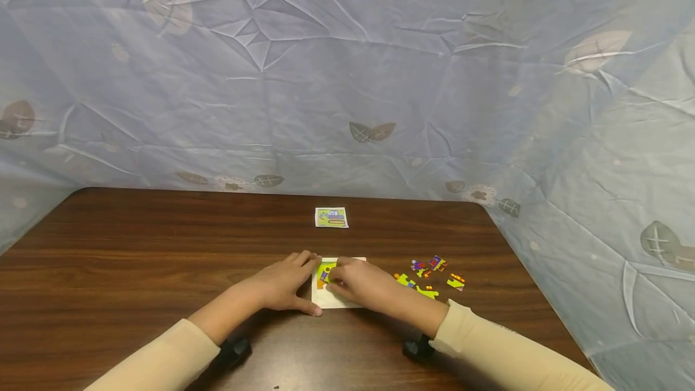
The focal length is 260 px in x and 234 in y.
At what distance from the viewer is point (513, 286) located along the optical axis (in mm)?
532

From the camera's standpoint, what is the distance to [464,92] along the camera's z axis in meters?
0.47

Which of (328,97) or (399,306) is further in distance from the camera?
(328,97)

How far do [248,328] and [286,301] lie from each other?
3.34 inches

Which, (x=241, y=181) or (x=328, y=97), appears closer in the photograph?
(x=328, y=97)

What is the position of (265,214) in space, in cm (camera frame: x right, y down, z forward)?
(-18.9, 5.0, 60.4)

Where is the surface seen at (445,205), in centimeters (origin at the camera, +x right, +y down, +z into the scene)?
(26.9, 3.2, 72.2)

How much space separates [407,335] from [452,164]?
0.41 meters

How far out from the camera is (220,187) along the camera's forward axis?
2.052 feet

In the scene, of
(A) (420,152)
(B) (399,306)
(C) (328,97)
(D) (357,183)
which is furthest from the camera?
(D) (357,183)

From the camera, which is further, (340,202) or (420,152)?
(340,202)

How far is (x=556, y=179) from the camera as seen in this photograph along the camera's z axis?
0.51m

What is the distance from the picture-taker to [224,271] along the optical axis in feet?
1.58

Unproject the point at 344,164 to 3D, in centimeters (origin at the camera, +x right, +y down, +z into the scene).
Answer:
(-0.7, -7.5, 58.5)

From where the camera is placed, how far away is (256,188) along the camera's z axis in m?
0.63

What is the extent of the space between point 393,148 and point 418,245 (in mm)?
248

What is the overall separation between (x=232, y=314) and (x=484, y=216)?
64.1cm

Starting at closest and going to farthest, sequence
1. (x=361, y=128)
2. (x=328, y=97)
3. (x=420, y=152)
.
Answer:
(x=328, y=97) < (x=361, y=128) < (x=420, y=152)

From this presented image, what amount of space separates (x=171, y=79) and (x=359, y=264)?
0.44 m

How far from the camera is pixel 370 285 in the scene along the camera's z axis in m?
0.39

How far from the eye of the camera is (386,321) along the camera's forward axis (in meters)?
0.45

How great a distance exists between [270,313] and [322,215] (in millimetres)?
258

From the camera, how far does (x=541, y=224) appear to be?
21.68 inches
